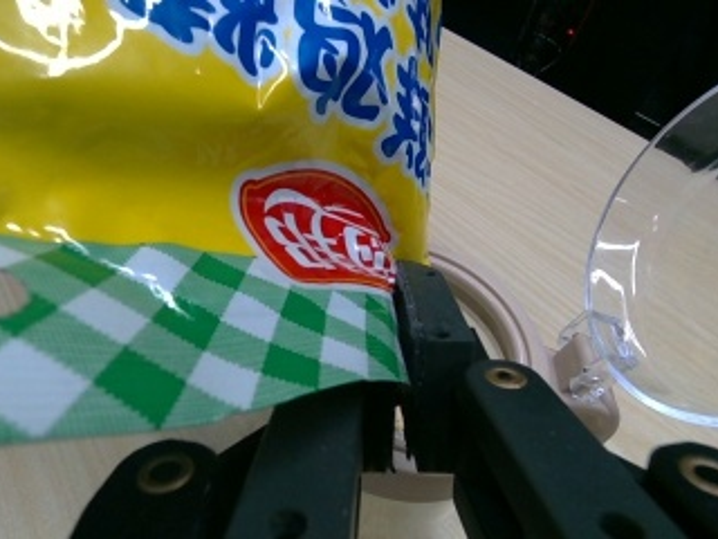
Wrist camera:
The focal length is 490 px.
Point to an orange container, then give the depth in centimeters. I can't answer that: there isn't an orange container in the photo.
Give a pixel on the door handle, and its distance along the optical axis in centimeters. I'd need a view that shows the door handle, and this one doesn't.
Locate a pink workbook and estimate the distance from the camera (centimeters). The camera can't see the pink workbook from here.
